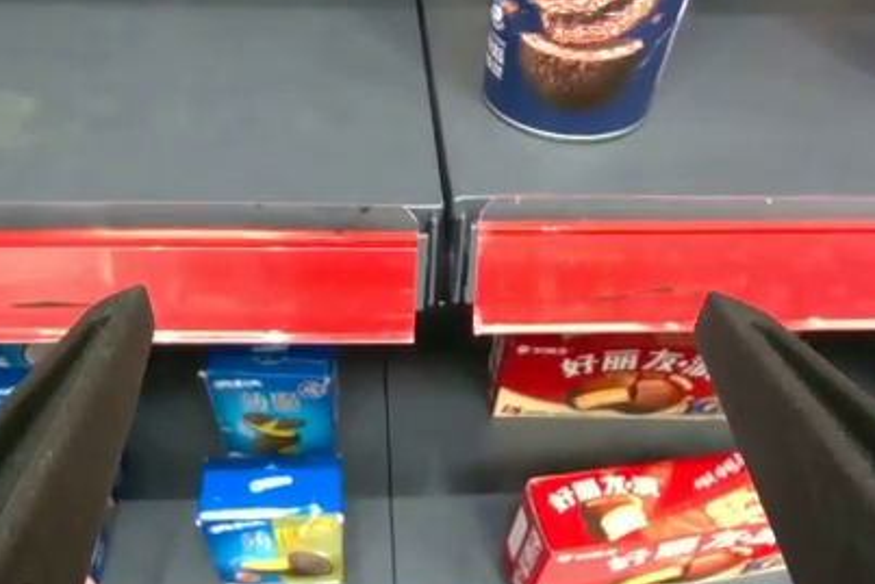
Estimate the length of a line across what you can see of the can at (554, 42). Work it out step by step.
Physical size ≈ 6.2 cm
Opposite edges: (489, 42), (671, 42)
Size in the image = 671 − 489 = 182 px
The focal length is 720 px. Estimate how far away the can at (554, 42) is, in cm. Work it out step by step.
Depth = focal length × physical size ÷ size in the image = 720 × 6.2 ÷ 182 = 24.5 cm
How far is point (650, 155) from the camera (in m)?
0.26
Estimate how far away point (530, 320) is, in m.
0.26
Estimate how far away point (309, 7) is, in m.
0.33
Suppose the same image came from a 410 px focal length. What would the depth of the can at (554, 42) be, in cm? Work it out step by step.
Depth = focal length × physical size ÷ size in the image = 410 × 6.2 ÷ 182 = 14.0 cm
